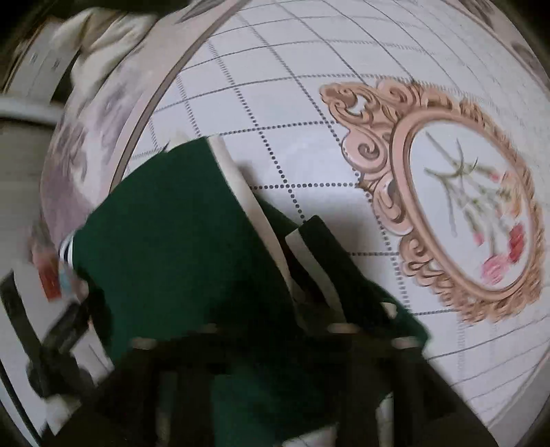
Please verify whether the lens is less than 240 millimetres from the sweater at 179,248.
Yes
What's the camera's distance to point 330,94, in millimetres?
159 millimetres
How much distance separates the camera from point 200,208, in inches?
5.2 inches
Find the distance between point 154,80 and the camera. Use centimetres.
21.5 centimetres
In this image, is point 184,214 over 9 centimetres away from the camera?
Yes
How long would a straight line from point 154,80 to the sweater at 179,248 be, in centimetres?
26.8 centimetres
